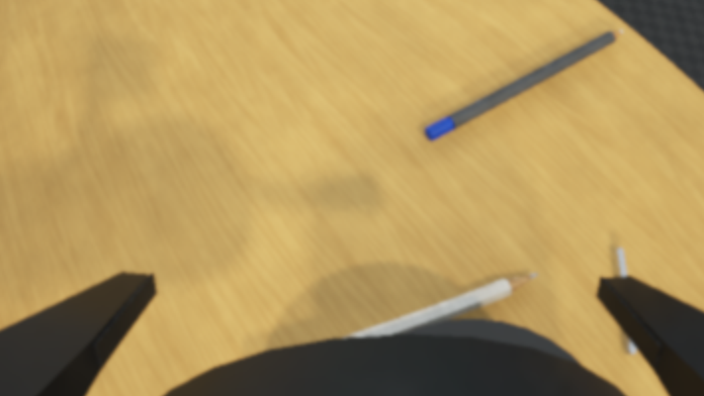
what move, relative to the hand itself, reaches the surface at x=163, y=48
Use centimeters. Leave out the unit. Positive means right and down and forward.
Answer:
-13.1, -4.9, 20.7
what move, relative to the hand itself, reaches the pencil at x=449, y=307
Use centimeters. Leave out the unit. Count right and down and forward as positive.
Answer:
3.2, 5.6, 8.6
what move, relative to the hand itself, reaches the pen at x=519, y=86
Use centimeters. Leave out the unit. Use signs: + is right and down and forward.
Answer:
7.7, -2.9, 16.0
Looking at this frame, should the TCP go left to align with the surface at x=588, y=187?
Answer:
No
